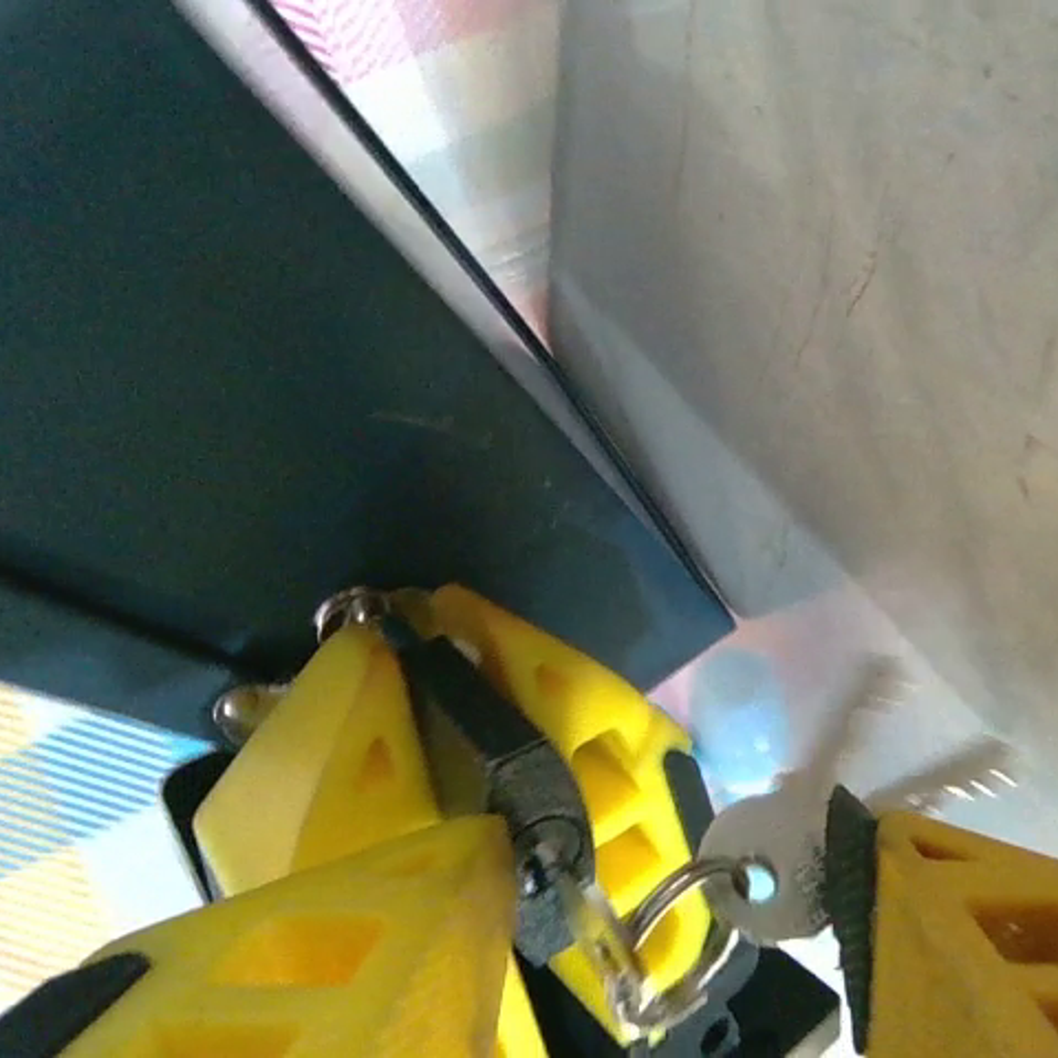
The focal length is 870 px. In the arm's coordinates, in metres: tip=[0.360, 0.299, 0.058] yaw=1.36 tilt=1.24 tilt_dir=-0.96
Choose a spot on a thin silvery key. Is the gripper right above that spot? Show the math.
Thin silvery key: pixel (770, 832)
Going straight down, the gripper lands at: (669, 858)
Gap right in the picture ~ 0.003 m
Gap up in the picture ~ -0.009 m (as if seen from straight overhead; perspective puts the point's pixel above the landing spot)
Picture right, in the arm's axes = (cos(yaw), sin(yaw)) = (cos(1.36), sin(1.36)) = (0.209, 0.978)
Picture up, in the arm's axes = (-sin(yaw), cos(yaw)) = (-0.978, 0.209)
Move = gap right * picture right + gap up * picture up = 0.003 * (0.209, 0.978) + (-0.009) * (-0.978, 0.209) = (0.009, 0.001) m
New position = tip + move = (0.360, 0.299) + (0.009, 0.001) = (0.369, 0.300) m
Length of the move = sqrt(0.009**2 + 0.001**2) = 0.009 m
Lined up (within 0.02 m)? 0.009 < 0.02, so yes
